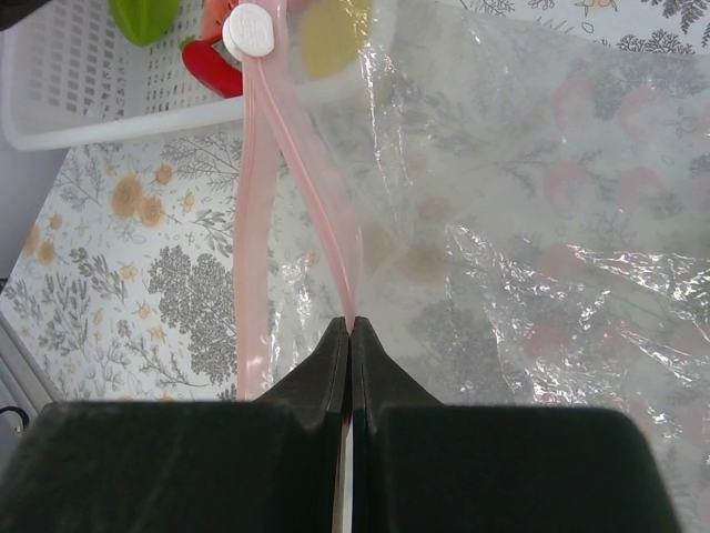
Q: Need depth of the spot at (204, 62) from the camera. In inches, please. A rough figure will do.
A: Looks like 14 inches.
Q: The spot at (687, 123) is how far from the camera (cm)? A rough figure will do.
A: It's about 25 centimetres away.
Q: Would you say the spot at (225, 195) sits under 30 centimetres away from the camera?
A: no
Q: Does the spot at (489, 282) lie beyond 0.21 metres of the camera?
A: yes
